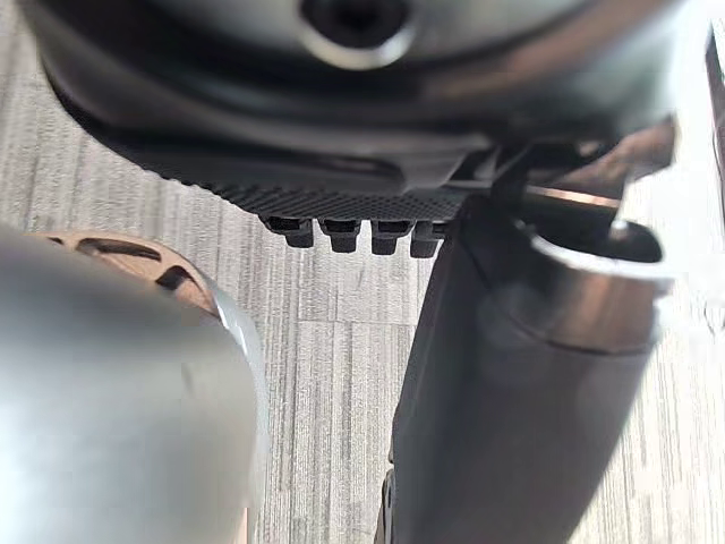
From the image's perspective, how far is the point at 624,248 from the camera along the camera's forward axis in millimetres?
47

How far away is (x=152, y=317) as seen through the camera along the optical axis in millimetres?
72

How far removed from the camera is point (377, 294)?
2.144 ft

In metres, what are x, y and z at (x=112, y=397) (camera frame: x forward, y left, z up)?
(0.056, 0.044, -0.018)

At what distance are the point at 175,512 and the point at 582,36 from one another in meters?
0.103

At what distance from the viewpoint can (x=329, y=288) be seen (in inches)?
24.17

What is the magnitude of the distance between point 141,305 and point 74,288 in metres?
0.012

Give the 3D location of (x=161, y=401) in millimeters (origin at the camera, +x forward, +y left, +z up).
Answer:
(67, 43, -22)

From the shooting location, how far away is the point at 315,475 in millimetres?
587

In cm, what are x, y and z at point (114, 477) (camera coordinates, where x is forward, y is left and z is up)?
(5.4, 4.2, -3.0)

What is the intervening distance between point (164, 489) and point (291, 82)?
0.248 feet

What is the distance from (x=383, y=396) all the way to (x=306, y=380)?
0.509 ft

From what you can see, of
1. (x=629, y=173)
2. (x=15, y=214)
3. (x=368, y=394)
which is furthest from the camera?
(x=368, y=394)

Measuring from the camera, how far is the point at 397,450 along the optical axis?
71 millimetres

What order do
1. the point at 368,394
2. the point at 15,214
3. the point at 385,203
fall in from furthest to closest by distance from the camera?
the point at 368,394, the point at 15,214, the point at 385,203

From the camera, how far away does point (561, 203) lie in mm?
49

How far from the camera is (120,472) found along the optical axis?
0.055 meters

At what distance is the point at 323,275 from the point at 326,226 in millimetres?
502

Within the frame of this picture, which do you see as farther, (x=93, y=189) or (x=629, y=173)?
(x=93, y=189)

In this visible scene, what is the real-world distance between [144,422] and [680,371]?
1244mm

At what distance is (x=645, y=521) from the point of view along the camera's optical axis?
32.40 inches

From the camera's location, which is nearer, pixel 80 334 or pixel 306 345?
pixel 80 334

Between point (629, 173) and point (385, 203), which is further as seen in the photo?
point (385, 203)
